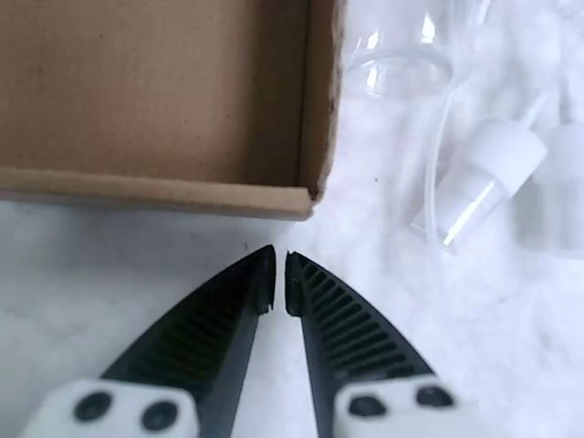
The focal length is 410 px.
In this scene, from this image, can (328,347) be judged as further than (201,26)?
No

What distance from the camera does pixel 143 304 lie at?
156 mm

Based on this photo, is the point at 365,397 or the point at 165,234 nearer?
the point at 365,397

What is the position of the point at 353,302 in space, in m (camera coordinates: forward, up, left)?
(0.112, -0.023, -0.014)

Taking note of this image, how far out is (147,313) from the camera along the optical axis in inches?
6.14

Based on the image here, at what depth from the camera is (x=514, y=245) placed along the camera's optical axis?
168 millimetres

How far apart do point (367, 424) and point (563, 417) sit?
141 mm

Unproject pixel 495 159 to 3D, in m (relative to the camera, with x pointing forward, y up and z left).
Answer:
(0.149, 0.022, -0.071)

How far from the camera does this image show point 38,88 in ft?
0.53

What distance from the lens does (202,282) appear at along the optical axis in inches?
6.27

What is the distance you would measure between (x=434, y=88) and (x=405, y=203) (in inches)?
1.81

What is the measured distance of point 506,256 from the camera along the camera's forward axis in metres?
0.17

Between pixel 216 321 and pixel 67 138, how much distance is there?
0.344ft

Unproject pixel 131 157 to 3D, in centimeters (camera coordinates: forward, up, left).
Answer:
(16.0, 2.4, 6.5)

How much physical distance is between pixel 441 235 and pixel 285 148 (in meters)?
0.07

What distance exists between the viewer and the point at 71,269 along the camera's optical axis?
0.512ft

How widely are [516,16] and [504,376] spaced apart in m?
0.15

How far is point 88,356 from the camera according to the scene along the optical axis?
15.3cm

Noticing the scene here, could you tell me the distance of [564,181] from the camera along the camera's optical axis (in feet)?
0.51

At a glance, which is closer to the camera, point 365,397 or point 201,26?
point 365,397
